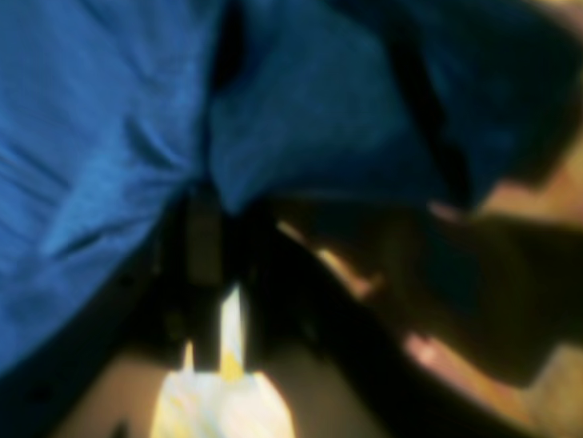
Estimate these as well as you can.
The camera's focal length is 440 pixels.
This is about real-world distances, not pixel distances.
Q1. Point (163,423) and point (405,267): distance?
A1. 14 centimeters

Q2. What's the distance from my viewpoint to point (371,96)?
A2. 10 centimeters

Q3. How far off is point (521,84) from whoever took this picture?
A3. 9 centimeters

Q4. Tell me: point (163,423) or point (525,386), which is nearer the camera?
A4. point (525,386)

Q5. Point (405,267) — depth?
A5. 11 centimeters

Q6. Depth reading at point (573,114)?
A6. 9 centimeters

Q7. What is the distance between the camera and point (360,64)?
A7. 10 centimeters

